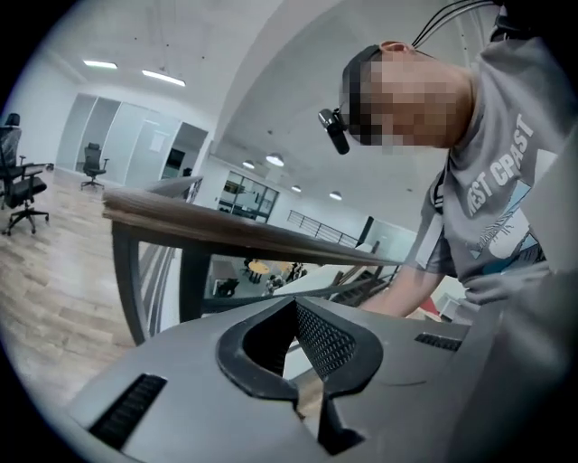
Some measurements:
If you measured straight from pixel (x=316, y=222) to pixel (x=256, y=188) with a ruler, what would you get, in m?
4.784 m
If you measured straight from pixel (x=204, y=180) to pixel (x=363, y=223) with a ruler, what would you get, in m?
9.113 m
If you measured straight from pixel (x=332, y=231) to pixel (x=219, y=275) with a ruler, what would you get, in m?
6.242 m
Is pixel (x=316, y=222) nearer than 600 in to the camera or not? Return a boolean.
true
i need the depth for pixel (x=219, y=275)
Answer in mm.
4694 mm or so.
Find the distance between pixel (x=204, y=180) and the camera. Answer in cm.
Estimated at 675.0 cm.
